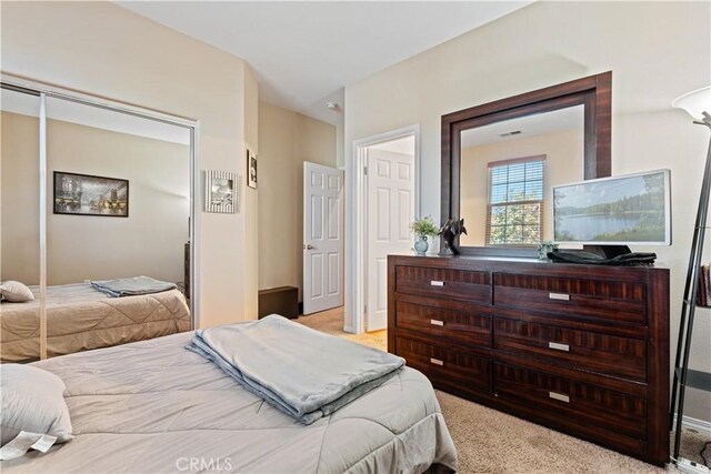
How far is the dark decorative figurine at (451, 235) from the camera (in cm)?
280.3
